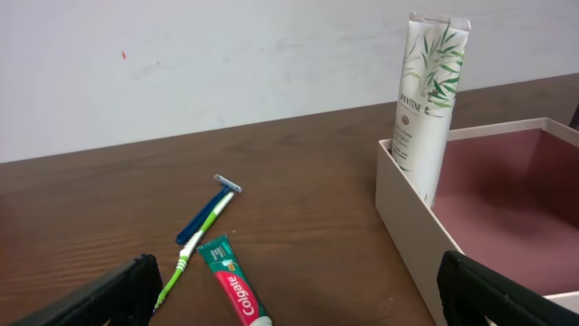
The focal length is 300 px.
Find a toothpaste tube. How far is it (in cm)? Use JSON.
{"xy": [215, 252], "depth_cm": 31.4}
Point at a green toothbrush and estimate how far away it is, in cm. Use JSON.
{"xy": [187, 249], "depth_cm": 32.1}
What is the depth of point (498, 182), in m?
0.360
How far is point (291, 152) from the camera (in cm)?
50.1
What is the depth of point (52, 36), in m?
0.487
